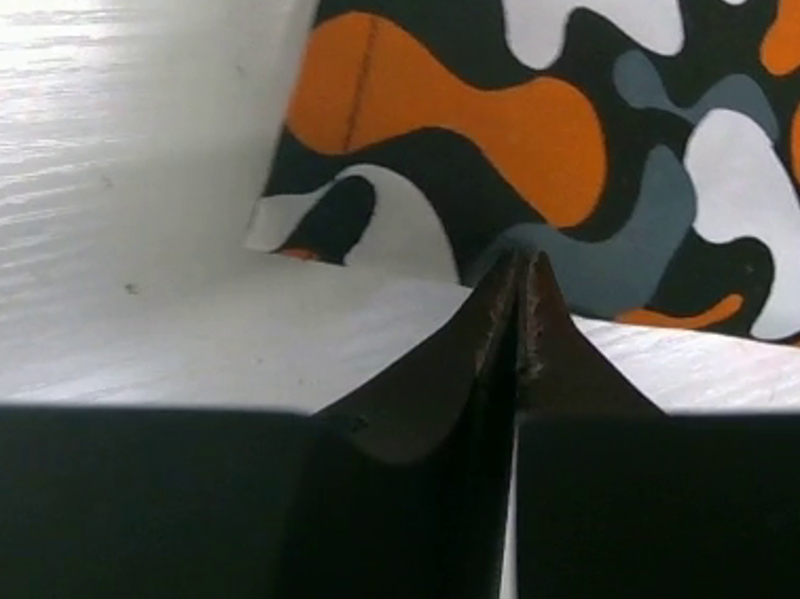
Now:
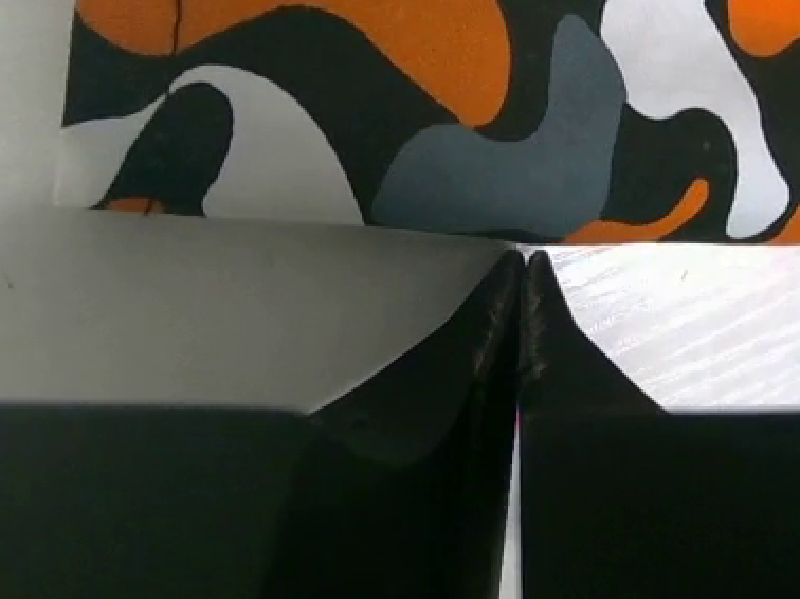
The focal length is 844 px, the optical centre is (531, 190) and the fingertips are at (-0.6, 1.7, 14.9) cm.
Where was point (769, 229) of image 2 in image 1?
[792, 336]
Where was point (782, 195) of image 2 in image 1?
out of view
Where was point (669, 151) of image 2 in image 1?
[716, 269]
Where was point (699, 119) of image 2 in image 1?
[748, 247]
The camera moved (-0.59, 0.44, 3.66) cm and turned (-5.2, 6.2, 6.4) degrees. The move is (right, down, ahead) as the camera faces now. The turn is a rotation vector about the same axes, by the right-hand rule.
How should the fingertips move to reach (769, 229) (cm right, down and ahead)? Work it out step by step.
Match in image 1: (792, 336)
Lens distortion: small
Corrected for the turn = (792, 336) rotated by (5.2, -6.2, -6.4) degrees = (703, 232)
Shift in x = 703 - 769 = -66 px
Pixels from centre = 703 - 531 = 172 px
Depth = (focal length · move right - pixels from centre · move ahead) / shift = (844 · (-0.59) - 172 · 3.66) / (-66) = (-497.96 - 629.52) / (-66) = -1127.48 / (-66) = 17.1 cm
Right of the camera = (x - centre x) · depth / focal length = (769 - 531) · 17.1 / 844 = 4.8 cm
Down from the camera = (y - centre y) · depth / focal length = (229 - 190) · 17.1 / 844 = 0.8 cm
Offset = (right, down, depth) - fingertips = (4.8, 0.8, 17.1) - (-0.6, 1.7, 14.9) = (5.4, -0.9, 2.2) cm
Between the fingers? no
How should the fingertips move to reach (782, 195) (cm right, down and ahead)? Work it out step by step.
Match in image 1: out of view, so can't triangulate
Depth by eye ≈ 16.5 cm
Right of the camera = (x - centre x) · depth / focal length = (782 - 531) · 16.5 / 844 = 4.9 cm
Down from the camera = (y - centre y) · depth / focal length = (195 - 190) · 16.5 / 844 = 0.1 cm
Offset = (right, down, depth) - fingertips = (4.9, 0.1, 16.5) - (-0.6, 1.7, 14.9) = (5.5, -1.6, 1.6) cm
Between the fingers? no
